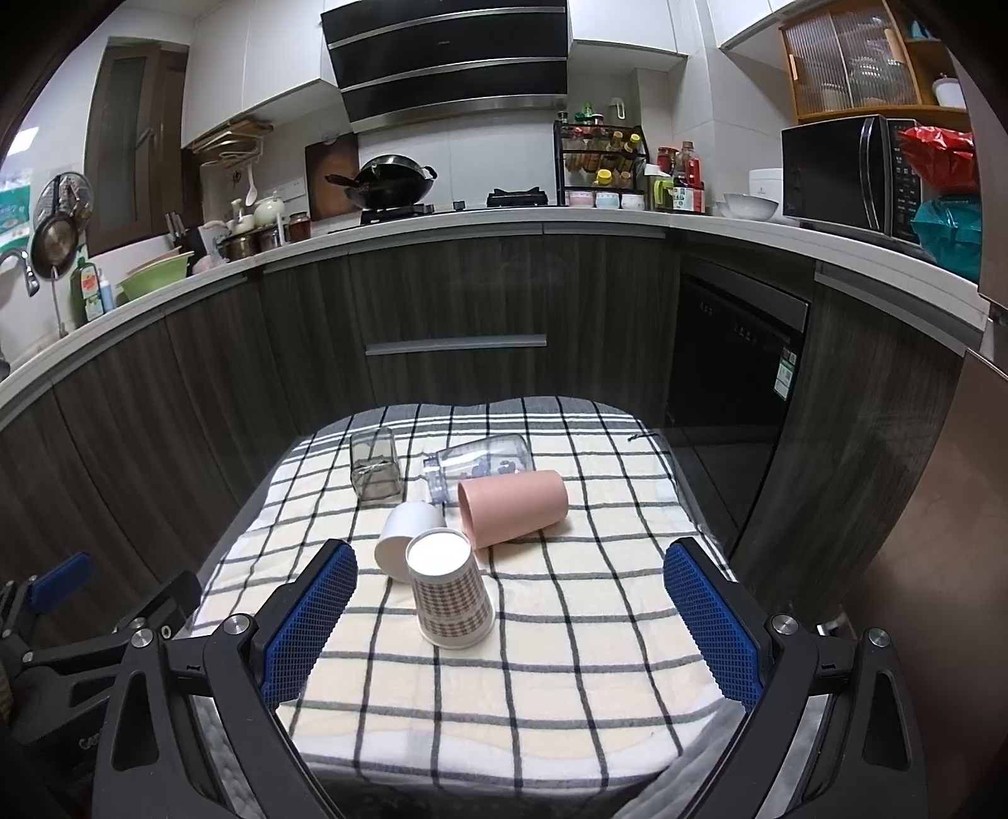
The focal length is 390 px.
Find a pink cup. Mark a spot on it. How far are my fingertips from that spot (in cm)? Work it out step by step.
Where the fingertips would meet: at (513, 541), depth: about 12.9 cm
Pink cup: at (502, 507), depth: about 37.3 cm
Ahead = object depth - fingertip depth = 37.3 - 12.9 = 24.4 cm
Right of the fingertips: about -0.9 cm
Down from the fingertips: about 3.5 cm
Distance = sqrt(ahead^2 + right^2 + down^2) = sqrt(24.4^2 + (-0.9)^2 + 3.5^2) = 24.7 cm
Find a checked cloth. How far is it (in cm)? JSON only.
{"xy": [589, 683], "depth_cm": 26.0}
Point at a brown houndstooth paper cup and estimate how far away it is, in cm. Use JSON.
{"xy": [449, 593], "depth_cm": 26.7}
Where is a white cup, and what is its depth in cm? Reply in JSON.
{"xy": [411, 518], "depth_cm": 35.4}
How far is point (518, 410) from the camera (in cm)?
65.4
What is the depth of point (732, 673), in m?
0.064
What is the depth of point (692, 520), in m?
0.411
